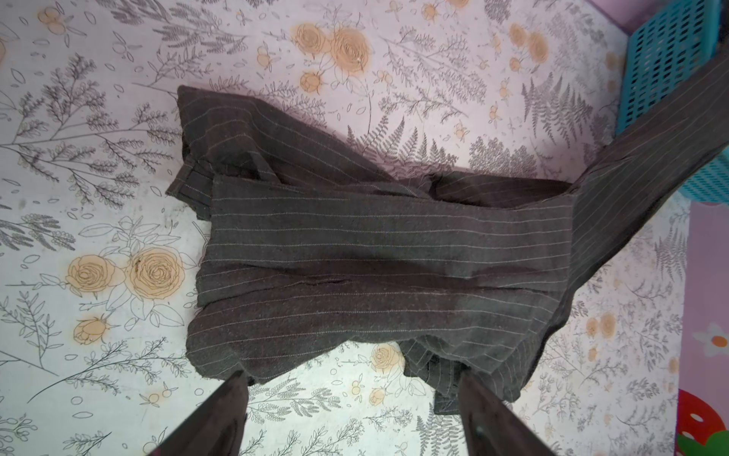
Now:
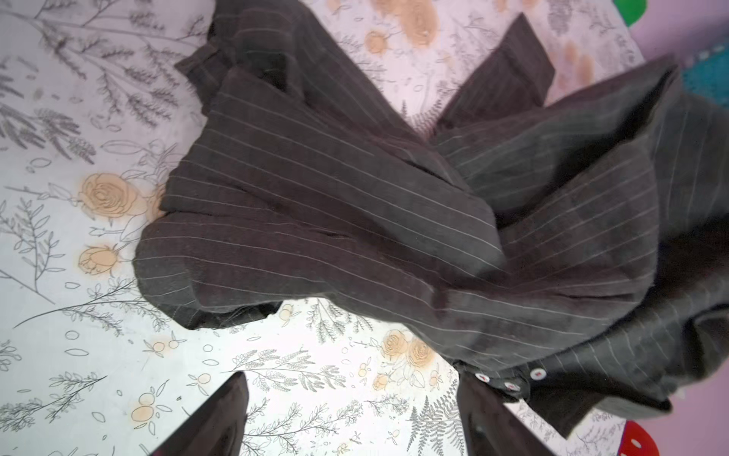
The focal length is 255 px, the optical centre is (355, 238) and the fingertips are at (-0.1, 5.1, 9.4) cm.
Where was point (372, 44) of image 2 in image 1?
[307, 84]
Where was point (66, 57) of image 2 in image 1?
[41, 168]
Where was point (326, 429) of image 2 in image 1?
[328, 452]
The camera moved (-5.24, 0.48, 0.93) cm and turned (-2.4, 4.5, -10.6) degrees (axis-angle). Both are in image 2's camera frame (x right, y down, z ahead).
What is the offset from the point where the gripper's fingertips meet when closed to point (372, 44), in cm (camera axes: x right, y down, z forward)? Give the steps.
Match in image 1: (307, 84)
Lens distortion: small
Without the rotation = (307, 84) rotated by (2.4, -4.5, 10.6) degrees = (316, 58)
Parallax in x = 316 − 372 = -56 px
Pixels from centre = 316 − 355 = -39 px
Depth = (focal length × move right − pixels from centre × move ahead) ÷ parallax = (255 × (-5.24) − (-39) × 0.93) ÷ (-56) = (-1336.2 − (-36.27)) ÷ (-56) = -1299.93 ÷ (-56) = 23.2 cm
Right of the camera ≈ 1.6 cm
Down from the camera ≈ -16.6 cm
From the fingertips = (right, down, depth) − fingertips = (1.6, -16.6, 23.2) − (-0.1, 5.1, 9.4) = (1.7, -21.7, 13.8) cm
Between the fingers? no
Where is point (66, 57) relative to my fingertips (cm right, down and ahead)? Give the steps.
Match in image 1: (41, 168)
Lens distortion: small
Without the rotation = (41, 168) rotated by (2.4, -4.5, 10.6) degrees = (1, 82)
Parallax in x = 1 − 66 = -65 px
Pixels from centre = 1 − 355 = -354 px
Depth = (focal length × move right − pixels from centre × move ahead) ÷ parallax = (255 × (-5.24) − (-354) × 0.93) ÷ (-65) = (-1336.2 − (-329.22)) ÷ (-65) = -1006.98 ÷ (-65) = 15.5 cm
Right of the camera ≈ -17.5 cm
Down from the camera ≈ -10.4 cm
From the fingertips = (right, down, depth) − fingertips = (-17.5, -10.4, 15.5) − (-0.1, 5.1, 9.4) = (-17.4, -15.5, 6.1) cm
Between the fingers? no
